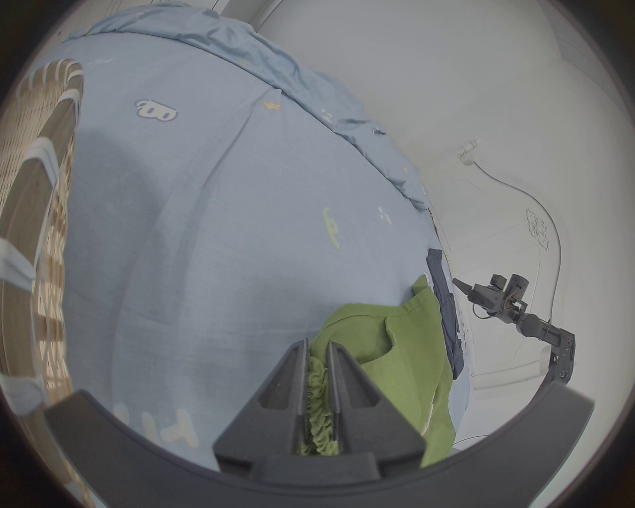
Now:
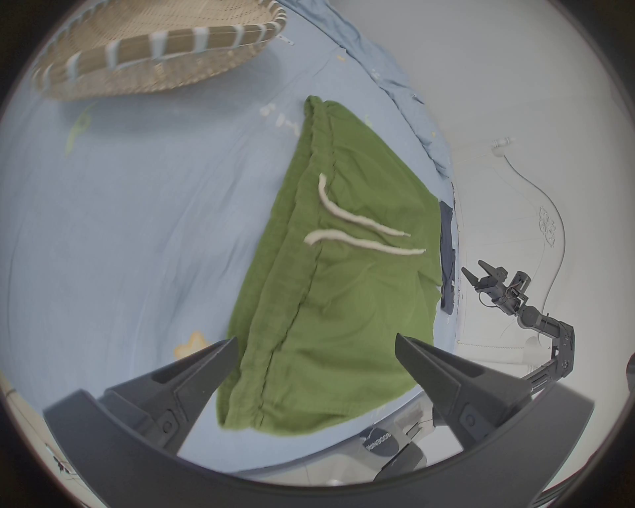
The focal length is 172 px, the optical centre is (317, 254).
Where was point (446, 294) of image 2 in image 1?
[456, 360]
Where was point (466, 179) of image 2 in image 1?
[441, 198]
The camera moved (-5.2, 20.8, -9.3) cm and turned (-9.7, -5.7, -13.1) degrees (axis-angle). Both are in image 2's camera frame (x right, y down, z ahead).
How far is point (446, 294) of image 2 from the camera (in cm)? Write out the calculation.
Same point in image 1: (456, 360)
Lens distortion: too large to triangulate
Depth by eye ≈ 48.5 cm
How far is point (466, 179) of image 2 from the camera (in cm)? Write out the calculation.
Same point in image 1: (441, 198)
Lens distortion: too large to triangulate
Depth by eye ≈ 88.3 cm
